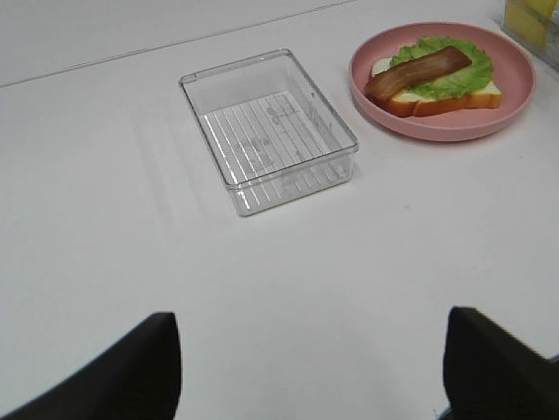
1. I'd like to know the width of the ribbed tray at (293, 182). Report lengths in centimeters.
The ribbed tray at (293, 182): about 13.9 cm.
2. Which sits in front relative to the camera, the bacon strip at (419, 68) or the ribbed tray at (293, 182)?
The ribbed tray is nearer.
3. Please compute the straight-line distance between the ribbed tray at (293, 182) and the bacon strip at (419, 68). Report lengths in centimeters.
I'd say 21.6 cm.
